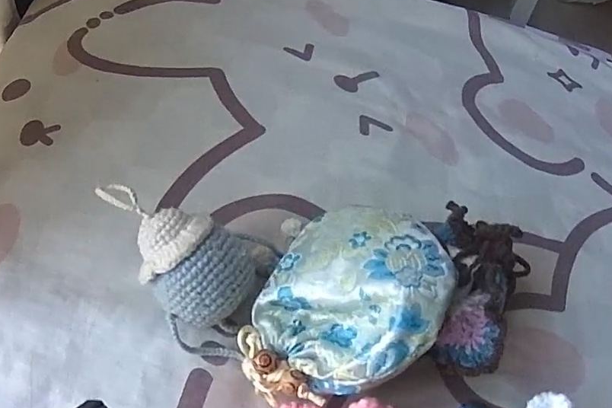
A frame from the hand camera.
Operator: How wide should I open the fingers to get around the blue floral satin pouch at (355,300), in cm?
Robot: Roughly 8.9 cm.
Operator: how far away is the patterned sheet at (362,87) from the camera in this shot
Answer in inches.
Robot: Roughly 16.0 in from the viewpoint.
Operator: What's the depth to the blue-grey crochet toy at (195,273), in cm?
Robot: About 25.9 cm.
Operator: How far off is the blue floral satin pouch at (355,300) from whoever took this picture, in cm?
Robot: Its depth is about 24.1 cm.
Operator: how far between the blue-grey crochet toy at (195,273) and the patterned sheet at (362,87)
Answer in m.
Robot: Roughly 0.225 m.
